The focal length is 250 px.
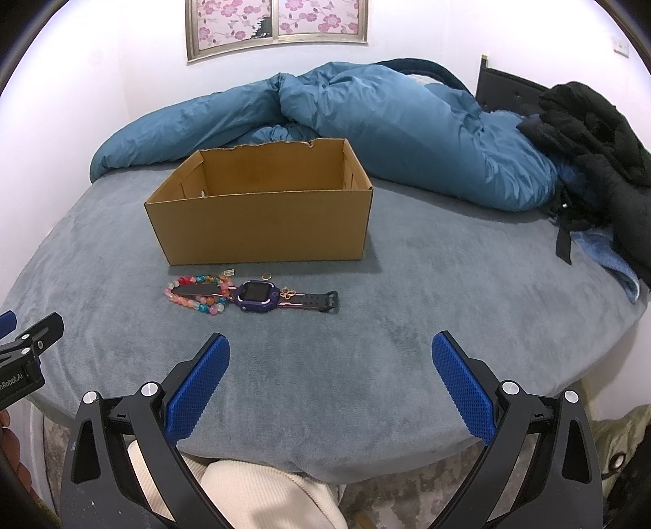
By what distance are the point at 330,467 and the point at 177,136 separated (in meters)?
0.852

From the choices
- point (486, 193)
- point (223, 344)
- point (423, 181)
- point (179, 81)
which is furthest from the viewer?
point (179, 81)

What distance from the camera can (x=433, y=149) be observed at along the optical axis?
409 millimetres

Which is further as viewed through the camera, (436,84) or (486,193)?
(436,84)

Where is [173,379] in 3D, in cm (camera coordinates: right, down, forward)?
(-5.6, 3.9, 6.9)

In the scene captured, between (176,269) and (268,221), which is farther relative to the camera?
(176,269)

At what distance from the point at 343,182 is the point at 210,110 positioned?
0.483 metres

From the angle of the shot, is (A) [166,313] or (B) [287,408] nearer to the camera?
(B) [287,408]

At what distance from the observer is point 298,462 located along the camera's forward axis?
17.4cm

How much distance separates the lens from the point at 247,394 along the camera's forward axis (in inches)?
8.37

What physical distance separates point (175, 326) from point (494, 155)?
2.478 ft

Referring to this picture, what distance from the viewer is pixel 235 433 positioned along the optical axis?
184mm

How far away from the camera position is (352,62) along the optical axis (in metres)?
1.384

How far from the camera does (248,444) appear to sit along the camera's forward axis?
0.178 metres

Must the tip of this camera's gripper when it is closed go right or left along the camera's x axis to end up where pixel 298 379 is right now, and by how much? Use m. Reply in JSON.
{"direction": "left", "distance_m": 0.034}

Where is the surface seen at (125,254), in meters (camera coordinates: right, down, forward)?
(-0.382, -0.027, 0.346)

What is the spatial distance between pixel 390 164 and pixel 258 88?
18.25 inches

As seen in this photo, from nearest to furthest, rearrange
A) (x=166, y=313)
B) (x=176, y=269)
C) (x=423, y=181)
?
(x=166, y=313)
(x=176, y=269)
(x=423, y=181)

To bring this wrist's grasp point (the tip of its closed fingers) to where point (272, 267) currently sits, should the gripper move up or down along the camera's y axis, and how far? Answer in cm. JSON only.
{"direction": "up", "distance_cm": 3.8}

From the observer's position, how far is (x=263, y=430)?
19.0 centimetres

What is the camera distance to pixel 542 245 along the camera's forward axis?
0.408m

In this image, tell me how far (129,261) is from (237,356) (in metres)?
0.295

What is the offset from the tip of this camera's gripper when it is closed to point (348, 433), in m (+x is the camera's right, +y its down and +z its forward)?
(0.014, 0.112, 0.063)

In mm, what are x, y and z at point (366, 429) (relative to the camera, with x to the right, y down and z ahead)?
(31, 147, 195)

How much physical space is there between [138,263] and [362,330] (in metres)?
0.374

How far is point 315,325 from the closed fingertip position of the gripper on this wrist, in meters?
0.149

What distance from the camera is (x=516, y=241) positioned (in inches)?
16.07
